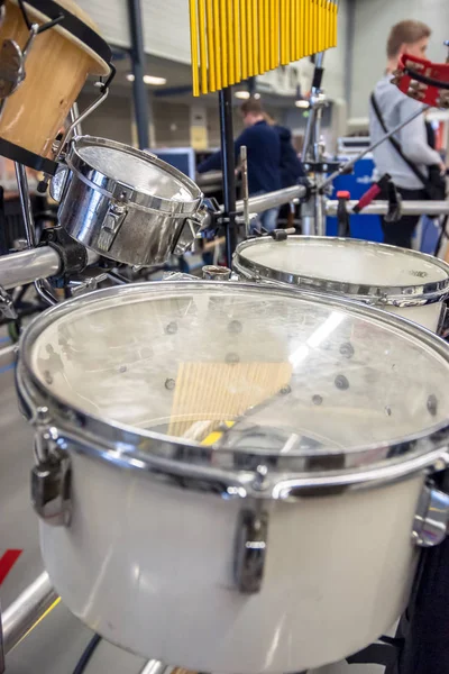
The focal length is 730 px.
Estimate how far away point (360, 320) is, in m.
0.747
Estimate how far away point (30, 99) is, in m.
0.698
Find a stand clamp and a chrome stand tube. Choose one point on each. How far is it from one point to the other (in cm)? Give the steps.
Stand clamp: pixel (65, 253), depth ≈ 86.5 cm
Chrome stand tube: pixel (31, 229), depth ≈ 89.3 cm
Difference across the image ≈ 5.7 cm
Depth difference = 89.3 - 86.5 = 2.8 cm
Distance = √(difference across the image² + depth difference²) = √(5.7² + 2.8²) = 6.4 cm
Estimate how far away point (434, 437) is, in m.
0.555
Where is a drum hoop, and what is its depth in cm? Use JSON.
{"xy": [135, 194], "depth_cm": 78.5}
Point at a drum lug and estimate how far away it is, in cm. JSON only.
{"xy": [52, 484], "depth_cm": 55.2}
